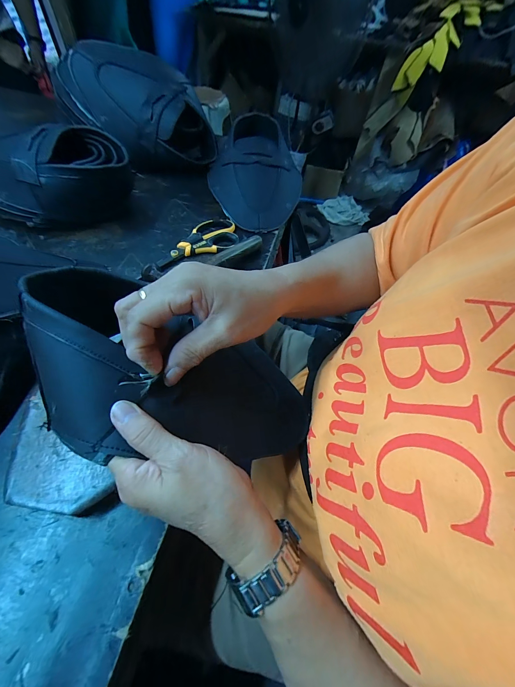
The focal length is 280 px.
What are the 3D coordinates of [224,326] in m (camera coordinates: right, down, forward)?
(-0.022, -0.011, 0.194)

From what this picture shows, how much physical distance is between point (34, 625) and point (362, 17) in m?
2.12

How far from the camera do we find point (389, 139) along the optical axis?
1.54 m

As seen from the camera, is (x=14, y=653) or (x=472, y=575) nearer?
(x=472, y=575)

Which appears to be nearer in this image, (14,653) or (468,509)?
(468,509)

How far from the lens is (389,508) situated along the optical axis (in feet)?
0.50

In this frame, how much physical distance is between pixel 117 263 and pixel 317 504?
0.42 m

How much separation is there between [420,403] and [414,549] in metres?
0.08

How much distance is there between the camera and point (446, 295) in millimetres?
181

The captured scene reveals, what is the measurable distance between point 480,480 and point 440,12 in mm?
2040

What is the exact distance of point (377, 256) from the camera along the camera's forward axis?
1.003 ft

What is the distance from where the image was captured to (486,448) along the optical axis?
0.440ft

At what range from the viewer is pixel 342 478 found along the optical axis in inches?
7.36

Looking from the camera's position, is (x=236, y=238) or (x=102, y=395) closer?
(x=102, y=395)

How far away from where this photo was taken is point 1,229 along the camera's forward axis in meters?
0.46

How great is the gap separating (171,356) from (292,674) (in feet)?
0.69

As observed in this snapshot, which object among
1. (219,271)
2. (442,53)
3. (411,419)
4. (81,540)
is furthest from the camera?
(442,53)

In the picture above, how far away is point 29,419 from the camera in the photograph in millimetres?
274

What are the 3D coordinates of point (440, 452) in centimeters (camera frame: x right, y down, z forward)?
(9.6, 5.7, 14.8)

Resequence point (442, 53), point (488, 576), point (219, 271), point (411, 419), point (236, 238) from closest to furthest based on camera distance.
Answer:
point (488, 576) → point (411, 419) → point (219, 271) → point (236, 238) → point (442, 53)

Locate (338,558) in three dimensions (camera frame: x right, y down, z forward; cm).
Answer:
(5.2, 13.9, 18.2)

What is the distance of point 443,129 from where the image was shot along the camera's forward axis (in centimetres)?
149.6

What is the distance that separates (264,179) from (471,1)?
5.399 ft
